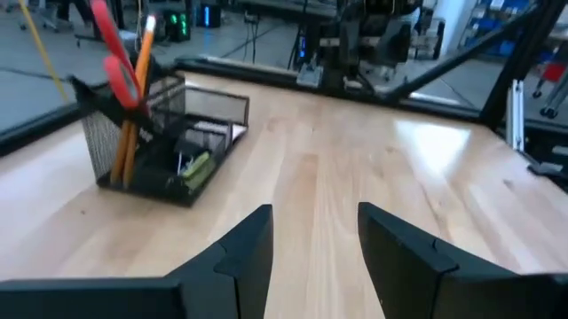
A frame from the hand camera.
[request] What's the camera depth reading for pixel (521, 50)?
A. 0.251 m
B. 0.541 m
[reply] B
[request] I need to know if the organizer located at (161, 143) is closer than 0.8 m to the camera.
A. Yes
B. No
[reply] A
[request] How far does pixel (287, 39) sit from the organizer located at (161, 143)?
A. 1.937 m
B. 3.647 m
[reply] B
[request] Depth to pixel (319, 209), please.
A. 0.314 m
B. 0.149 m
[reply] A
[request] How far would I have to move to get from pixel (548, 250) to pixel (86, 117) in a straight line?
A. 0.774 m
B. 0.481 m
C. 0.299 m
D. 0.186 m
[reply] B
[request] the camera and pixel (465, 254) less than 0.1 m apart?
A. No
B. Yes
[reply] B
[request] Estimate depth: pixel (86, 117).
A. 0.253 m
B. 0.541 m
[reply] A
